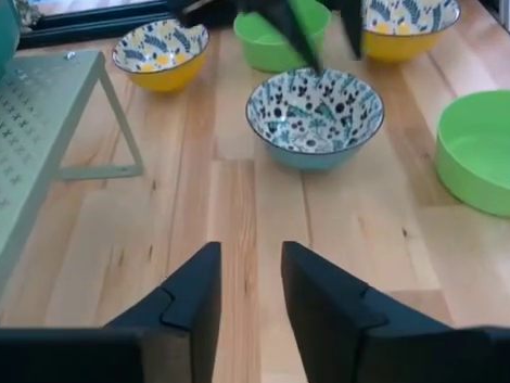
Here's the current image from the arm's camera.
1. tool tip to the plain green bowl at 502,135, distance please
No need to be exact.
34 centimetres
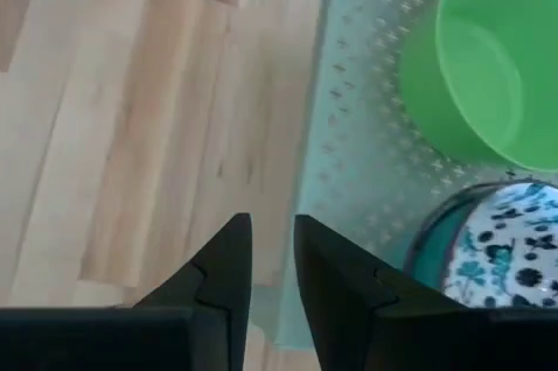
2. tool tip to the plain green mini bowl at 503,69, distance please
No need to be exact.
21 centimetres
